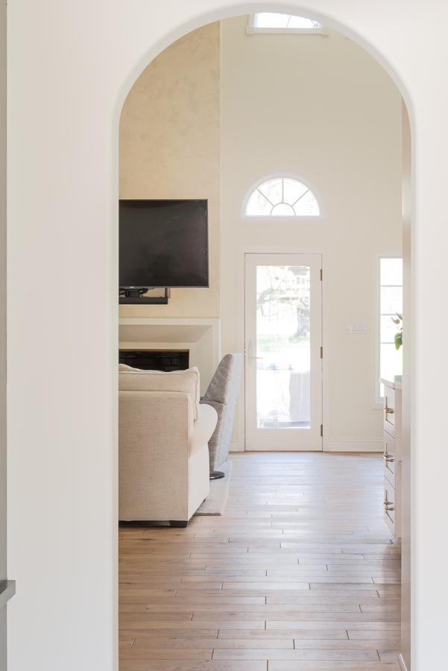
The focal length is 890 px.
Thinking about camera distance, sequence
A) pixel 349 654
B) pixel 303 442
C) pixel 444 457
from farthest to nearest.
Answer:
1. pixel 303 442
2. pixel 349 654
3. pixel 444 457

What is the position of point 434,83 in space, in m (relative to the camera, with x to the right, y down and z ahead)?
(0.62, -0.74, 2.60)

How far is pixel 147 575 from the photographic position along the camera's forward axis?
437cm

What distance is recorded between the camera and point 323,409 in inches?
343

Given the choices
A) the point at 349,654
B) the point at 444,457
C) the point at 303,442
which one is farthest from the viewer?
the point at 303,442

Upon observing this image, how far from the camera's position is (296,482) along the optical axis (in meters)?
6.88

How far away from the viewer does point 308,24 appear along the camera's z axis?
8.88m

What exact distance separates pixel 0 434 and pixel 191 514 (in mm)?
3141

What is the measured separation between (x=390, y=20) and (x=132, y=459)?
3.38m

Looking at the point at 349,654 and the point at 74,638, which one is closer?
the point at 74,638

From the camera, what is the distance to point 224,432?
6862 millimetres

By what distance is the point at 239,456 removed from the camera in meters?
8.37

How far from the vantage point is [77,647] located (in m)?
2.62

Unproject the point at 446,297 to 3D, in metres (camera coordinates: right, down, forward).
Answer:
(0.65, -0.11, 2.58)

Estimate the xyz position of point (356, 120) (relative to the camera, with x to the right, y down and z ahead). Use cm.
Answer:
(132, -213, 881)

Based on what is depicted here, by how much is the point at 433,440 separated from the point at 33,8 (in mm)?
1723

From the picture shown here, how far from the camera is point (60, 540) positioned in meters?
2.63

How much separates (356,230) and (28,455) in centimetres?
655

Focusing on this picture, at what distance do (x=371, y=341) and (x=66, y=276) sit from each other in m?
6.37

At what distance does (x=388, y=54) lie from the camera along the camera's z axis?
261cm

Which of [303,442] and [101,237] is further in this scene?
[303,442]

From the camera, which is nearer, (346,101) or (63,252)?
(63,252)

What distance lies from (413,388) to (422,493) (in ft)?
1.01
